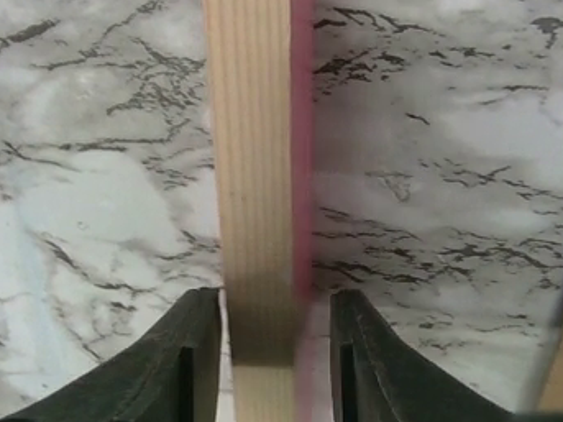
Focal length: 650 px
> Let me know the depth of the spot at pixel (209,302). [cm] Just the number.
13.8
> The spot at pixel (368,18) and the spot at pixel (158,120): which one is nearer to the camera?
spot at pixel (368,18)
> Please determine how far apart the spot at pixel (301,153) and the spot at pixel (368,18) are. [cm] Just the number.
2.9
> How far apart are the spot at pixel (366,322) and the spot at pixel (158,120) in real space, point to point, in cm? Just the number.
6.5
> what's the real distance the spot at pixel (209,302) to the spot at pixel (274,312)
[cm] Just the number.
1.4
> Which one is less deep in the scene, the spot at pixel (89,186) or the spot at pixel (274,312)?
spot at pixel (274,312)
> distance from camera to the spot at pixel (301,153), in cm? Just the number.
12.9
